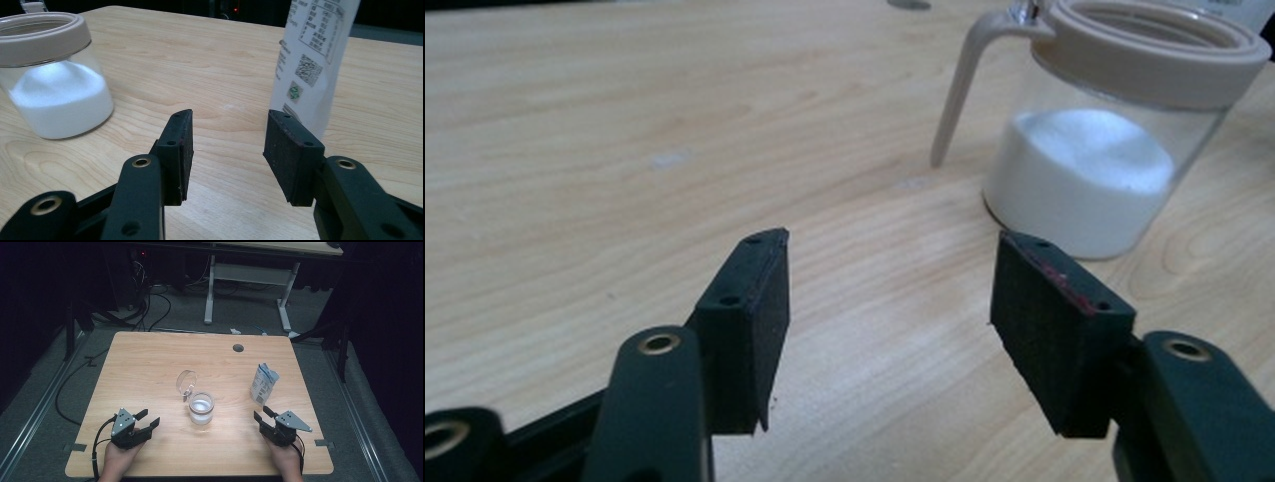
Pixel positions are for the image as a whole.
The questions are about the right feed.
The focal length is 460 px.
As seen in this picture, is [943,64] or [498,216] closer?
[498,216]

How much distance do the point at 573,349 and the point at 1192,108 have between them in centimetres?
22.7

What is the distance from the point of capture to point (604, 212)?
0.203 metres

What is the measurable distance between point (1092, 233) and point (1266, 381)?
0.079 meters

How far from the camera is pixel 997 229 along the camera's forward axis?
22.0cm

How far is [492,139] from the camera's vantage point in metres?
0.236

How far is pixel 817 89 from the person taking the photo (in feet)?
1.032

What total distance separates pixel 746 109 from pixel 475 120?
0.482 feet

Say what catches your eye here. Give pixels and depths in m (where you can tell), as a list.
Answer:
- clear jar (1117,122)
- wooden table (615,145): 0.242 m

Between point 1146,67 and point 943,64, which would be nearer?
point 1146,67

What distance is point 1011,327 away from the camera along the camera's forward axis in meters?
0.093

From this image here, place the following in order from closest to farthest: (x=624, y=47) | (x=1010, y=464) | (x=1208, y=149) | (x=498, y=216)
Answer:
(x=1010, y=464) < (x=498, y=216) < (x=1208, y=149) < (x=624, y=47)

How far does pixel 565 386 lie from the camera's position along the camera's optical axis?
0.142 meters

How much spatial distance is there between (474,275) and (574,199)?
5.1cm

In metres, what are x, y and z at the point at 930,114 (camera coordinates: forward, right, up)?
(0.302, 0.054, 0.084)

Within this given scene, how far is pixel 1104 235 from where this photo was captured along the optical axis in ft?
0.650

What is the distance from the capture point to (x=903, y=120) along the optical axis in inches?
11.49

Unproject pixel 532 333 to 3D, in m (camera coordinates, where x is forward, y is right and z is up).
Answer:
(0.155, -0.109, -0.032)
